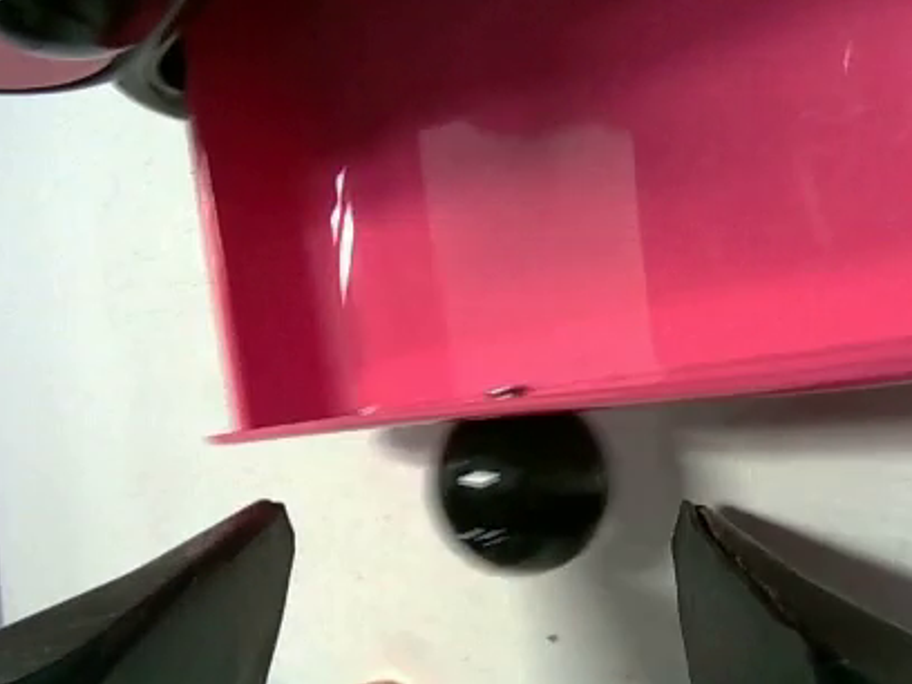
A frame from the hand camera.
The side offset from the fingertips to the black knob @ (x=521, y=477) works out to 0.7 cm right.
